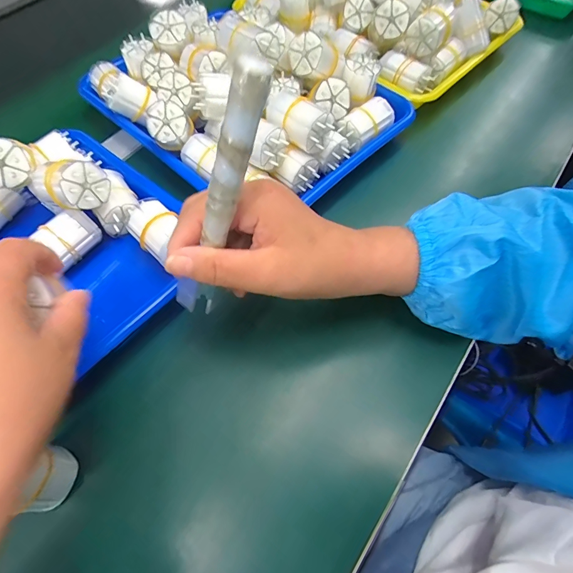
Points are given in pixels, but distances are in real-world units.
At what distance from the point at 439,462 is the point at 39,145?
547mm

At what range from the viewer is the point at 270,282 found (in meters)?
0.216

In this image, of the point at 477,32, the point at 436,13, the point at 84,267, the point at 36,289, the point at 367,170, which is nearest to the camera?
the point at 36,289

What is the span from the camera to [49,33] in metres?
1.282

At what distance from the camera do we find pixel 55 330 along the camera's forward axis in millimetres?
188

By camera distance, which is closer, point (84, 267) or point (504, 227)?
point (504, 227)

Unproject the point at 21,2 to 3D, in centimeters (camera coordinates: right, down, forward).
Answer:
(-87.1, -93.3, 120.4)

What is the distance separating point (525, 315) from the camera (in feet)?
0.836

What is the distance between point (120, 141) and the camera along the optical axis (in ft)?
1.402

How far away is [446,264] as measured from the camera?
24.7cm

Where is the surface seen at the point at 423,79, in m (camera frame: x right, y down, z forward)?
(0.157, -0.238, 0.420)

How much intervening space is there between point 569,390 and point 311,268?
1.750ft

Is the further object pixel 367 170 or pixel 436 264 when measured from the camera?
pixel 367 170

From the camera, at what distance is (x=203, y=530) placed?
32.7 centimetres

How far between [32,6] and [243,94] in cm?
159.6

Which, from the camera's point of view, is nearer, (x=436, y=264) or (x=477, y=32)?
(x=436, y=264)

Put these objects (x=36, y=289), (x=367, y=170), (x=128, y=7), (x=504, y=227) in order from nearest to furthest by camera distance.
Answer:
(x=36, y=289) → (x=504, y=227) → (x=367, y=170) → (x=128, y=7)

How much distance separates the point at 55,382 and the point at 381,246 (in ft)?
0.656

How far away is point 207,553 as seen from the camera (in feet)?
1.058

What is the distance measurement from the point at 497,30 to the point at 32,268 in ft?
1.929

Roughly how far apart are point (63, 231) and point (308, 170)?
0.731 feet

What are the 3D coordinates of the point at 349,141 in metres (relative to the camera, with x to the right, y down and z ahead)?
(0.066, -0.151, 0.383)

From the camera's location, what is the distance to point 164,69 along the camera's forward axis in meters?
0.389
